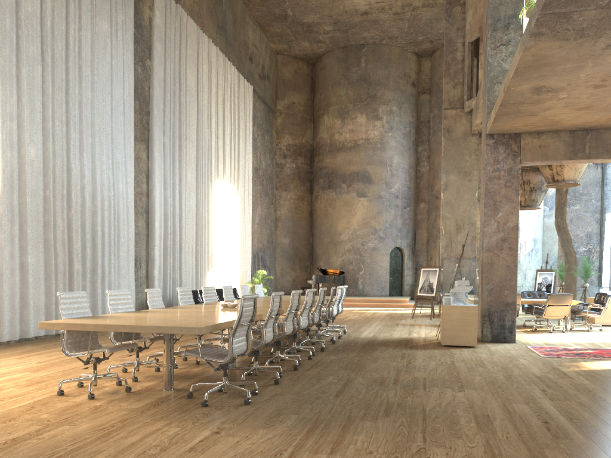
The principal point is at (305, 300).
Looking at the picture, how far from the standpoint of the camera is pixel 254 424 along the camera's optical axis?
167 inches

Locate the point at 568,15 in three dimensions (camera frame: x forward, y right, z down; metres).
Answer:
(5.29, 2.66, -2.87)

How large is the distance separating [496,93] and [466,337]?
14.8 feet

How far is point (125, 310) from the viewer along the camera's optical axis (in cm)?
627

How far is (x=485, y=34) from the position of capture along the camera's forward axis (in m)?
10.0

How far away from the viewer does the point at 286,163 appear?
81.3 feet

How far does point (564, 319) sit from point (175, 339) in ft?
41.2

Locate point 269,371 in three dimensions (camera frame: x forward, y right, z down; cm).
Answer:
(587, -40, 81)

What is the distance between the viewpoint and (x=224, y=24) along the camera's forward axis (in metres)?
18.2

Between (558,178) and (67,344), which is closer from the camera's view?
(67,344)

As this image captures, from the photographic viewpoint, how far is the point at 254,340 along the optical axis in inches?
243

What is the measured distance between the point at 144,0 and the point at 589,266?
13641mm

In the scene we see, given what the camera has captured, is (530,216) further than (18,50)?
Yes

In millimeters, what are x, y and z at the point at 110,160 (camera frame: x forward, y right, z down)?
(11453, -4255, -3054)

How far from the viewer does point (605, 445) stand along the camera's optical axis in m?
3.76

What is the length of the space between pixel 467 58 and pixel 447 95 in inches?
45.7

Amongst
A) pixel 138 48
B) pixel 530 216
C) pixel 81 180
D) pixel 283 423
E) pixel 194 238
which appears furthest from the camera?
pixel 530 216

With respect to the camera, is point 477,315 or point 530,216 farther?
point 530,216

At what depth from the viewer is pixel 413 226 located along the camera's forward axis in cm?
2471

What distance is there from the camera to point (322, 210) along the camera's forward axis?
24.7 meters

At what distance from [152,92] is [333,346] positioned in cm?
861

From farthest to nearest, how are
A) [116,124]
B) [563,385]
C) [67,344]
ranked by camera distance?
1. [116,124]
2. [563,385]
3. [67,344]

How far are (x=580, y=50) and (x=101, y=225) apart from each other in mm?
9229
